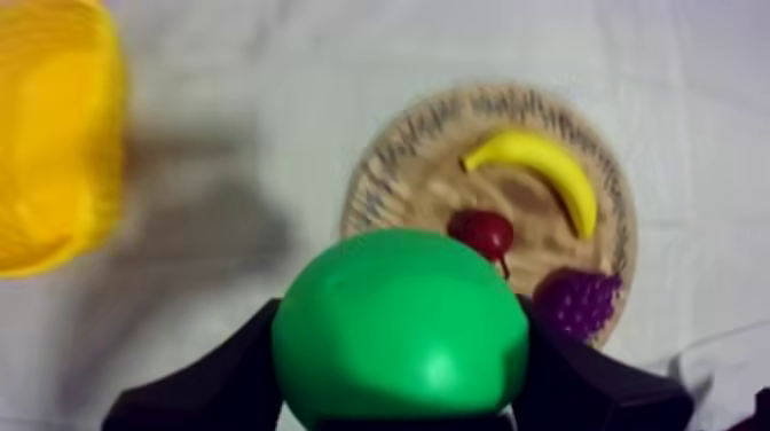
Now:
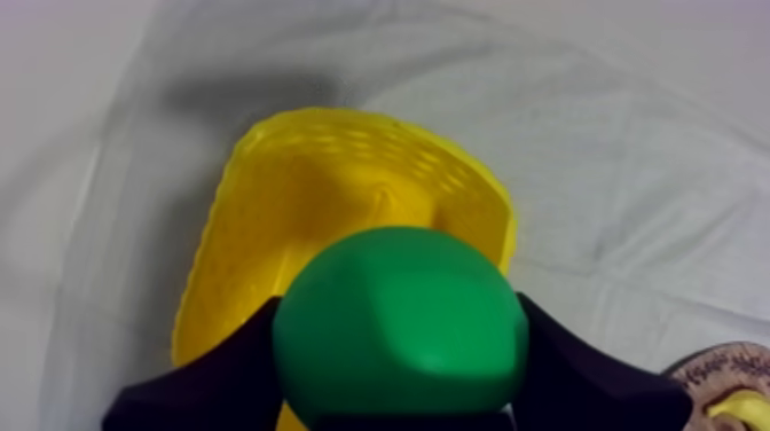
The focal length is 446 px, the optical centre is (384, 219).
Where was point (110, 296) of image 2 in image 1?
out of view
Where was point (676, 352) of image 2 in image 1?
[391, 110]
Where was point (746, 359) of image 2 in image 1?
[492, 99]
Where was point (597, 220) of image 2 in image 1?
[255, 19]
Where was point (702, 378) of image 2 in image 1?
[438, 129]
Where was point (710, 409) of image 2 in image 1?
[469, 161]
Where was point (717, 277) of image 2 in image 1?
[418, 31]
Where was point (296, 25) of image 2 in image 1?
out of view
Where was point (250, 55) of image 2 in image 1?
out of view
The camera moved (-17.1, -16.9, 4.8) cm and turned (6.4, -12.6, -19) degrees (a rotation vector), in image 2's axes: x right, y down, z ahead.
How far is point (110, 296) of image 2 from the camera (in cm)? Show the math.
In image 1: out of view, so can't triangulate
Estimated depth ≈ 38.4 cm
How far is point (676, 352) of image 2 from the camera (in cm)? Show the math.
In image 1: (391, 110)
Lens distortion: too large to triangulate
Estimated depth ≈ 35.9 cm
